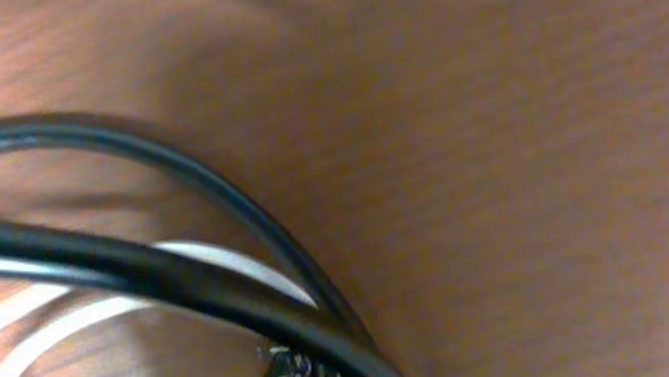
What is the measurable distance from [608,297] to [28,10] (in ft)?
0.393

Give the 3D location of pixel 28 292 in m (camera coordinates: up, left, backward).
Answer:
(-0.021, 0.060, -0.097)

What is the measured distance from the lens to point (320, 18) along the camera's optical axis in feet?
0.307

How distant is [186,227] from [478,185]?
0.054 meters

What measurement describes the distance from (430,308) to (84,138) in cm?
7.2

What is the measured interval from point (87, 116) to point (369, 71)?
0.053m

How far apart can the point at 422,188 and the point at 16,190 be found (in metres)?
0.077

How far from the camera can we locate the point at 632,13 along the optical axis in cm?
9.4

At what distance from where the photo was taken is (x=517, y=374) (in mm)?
100

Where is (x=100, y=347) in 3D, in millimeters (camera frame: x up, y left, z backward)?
(-31, 46, -99)

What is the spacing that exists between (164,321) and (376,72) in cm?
6.1

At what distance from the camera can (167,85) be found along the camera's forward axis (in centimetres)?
9.4

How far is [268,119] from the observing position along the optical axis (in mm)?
95

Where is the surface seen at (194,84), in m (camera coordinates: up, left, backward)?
(0.019, 0.026, -0.094)

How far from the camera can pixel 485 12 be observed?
94 mm

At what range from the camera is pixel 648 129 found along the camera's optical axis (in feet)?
0.315

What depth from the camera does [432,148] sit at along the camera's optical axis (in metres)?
0.096

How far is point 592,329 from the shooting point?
0.325 ft
